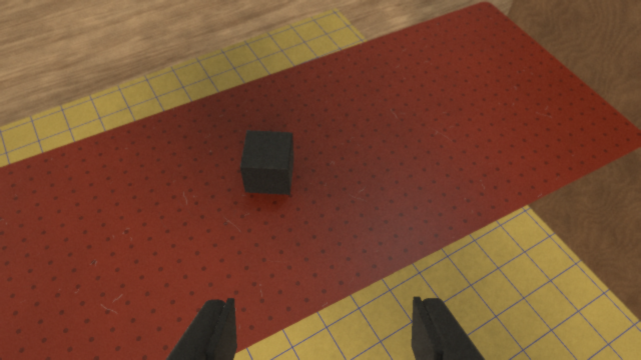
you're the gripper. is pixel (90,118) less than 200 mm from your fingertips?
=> no
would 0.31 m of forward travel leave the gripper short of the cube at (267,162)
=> no
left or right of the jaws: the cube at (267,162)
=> left
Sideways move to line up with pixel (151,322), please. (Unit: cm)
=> 12.1 cm to the left
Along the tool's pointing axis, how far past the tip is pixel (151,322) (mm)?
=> 178 mm
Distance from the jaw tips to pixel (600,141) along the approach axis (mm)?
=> 309 mm
